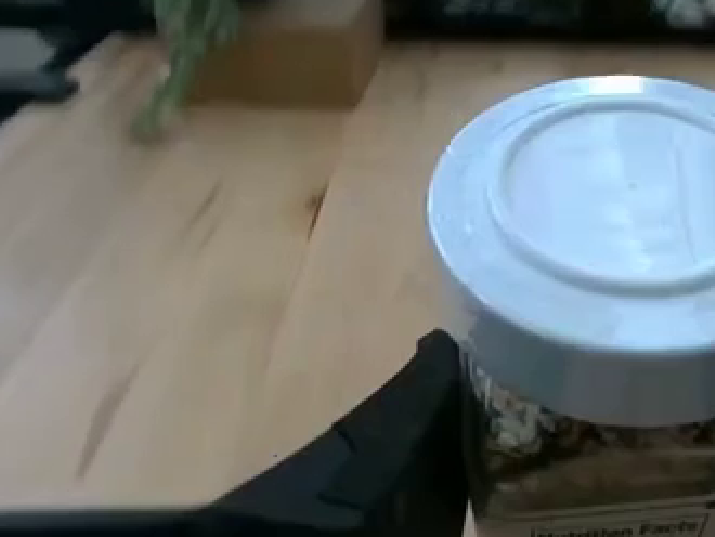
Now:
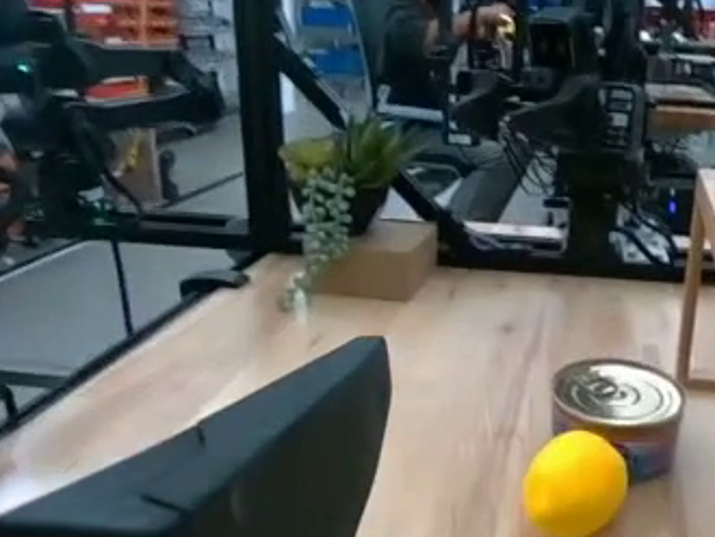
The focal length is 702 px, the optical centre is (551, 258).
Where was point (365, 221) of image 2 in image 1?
out of view
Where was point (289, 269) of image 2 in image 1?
[146, 63]
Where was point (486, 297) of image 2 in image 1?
[475, 90]
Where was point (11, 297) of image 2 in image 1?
out of view
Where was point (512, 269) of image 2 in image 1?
[504, 41]
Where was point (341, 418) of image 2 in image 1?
on the gripper
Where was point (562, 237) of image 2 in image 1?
out of view
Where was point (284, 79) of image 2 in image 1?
out of view
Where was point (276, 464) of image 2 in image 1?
on the gripper
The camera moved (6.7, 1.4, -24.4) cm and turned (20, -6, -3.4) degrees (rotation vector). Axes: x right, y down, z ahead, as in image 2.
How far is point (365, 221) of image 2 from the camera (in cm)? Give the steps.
Same point in image 1: out of view, so can't triangulate
Depth ≈ 68.7 cm
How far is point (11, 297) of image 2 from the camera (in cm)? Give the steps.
Same point in image 1: out of view, so can't triangulate
Depth ≈ 251.9 cm
